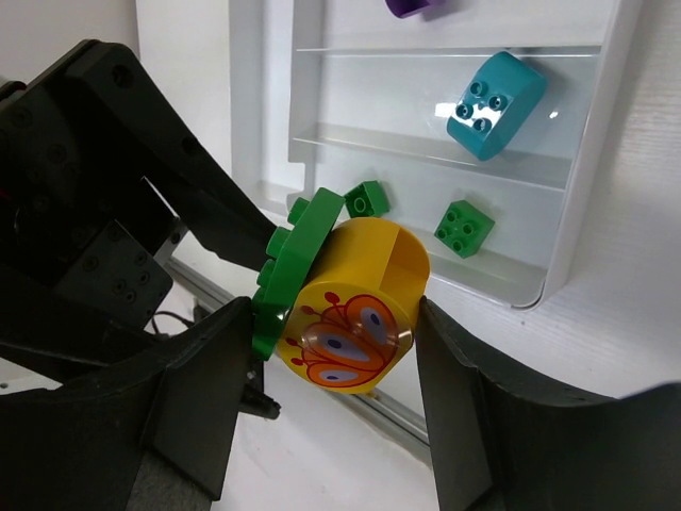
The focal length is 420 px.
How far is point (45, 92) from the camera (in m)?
0.133
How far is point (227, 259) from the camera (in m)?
0.203
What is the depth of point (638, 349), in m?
0.267
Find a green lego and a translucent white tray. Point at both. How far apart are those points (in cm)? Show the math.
Green lego: pixel (464, 228), depth ≈ 31.0 cm
Translucent white tray: pixel (346, 91), depth ≈ 39.1 cm
Offset in the image plane ≈ 16.0 cm
Depth offset = 39.1 − 31.0 = 8.1 cm
Total distance = √(offset in the image plane² + depth offset²) = √(16.0² + 8.1²) = 17.9 cm
